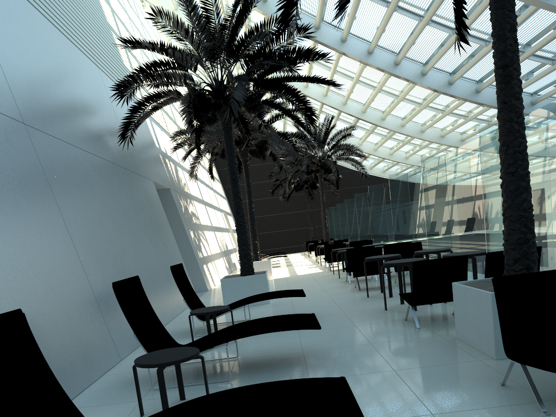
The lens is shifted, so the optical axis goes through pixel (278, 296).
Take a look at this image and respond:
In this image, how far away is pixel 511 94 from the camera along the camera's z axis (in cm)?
466

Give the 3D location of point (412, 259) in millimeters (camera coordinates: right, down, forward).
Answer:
(2160, -589, 7578)

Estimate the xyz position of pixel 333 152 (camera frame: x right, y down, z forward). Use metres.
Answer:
(2.78, -7.21, 23.65)

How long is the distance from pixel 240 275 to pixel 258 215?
2475 centimetres

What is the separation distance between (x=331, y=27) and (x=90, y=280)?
44.0 feet

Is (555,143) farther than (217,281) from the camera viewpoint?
No

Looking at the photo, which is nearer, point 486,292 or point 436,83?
point 486,292

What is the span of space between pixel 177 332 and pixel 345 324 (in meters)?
2.94

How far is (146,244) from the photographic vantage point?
960cm

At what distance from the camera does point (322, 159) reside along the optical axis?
75.1ft

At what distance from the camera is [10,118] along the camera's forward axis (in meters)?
5.70

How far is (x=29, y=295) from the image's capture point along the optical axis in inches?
188

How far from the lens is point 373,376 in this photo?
4.46 metres

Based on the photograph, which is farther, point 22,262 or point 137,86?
point 137,86

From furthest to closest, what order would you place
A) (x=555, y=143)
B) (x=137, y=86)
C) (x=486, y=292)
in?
(x=137, y=86), (x=555, y=143), (x=486, y=292)

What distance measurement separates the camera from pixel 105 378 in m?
5.61

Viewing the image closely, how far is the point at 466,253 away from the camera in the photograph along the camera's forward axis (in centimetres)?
755

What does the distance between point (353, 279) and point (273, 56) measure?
19.2 ft

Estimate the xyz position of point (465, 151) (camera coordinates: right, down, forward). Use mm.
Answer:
(3454, -2677, 8716)

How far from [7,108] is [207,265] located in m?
10.3

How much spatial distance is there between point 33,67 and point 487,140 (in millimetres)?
6777

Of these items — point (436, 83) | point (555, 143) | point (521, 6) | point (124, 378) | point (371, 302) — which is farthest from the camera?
point (436, 83)

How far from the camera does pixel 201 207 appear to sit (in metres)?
19.6
